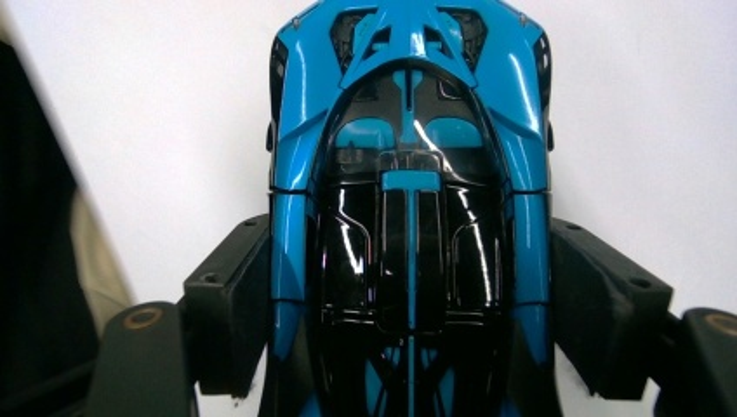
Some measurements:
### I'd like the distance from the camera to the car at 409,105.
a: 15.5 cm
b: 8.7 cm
b

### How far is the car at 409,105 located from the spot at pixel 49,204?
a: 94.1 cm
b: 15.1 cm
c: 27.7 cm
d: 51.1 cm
c

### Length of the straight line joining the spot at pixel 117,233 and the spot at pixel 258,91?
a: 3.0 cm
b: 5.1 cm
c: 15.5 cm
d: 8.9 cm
d

